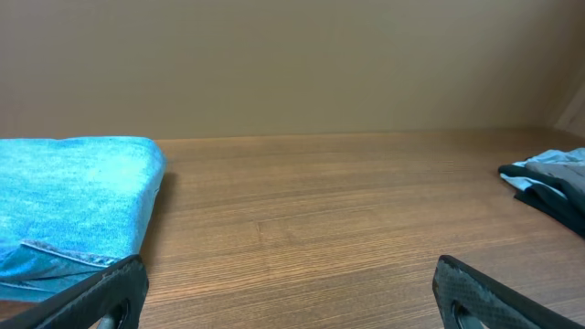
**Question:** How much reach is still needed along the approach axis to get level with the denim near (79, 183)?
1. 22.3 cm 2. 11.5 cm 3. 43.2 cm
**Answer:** 1

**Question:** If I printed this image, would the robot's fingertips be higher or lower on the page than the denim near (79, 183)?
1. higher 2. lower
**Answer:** 2

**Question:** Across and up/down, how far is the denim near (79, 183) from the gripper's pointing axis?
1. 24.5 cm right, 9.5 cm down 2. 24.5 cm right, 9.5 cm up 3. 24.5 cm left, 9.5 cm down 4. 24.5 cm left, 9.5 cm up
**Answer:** 3

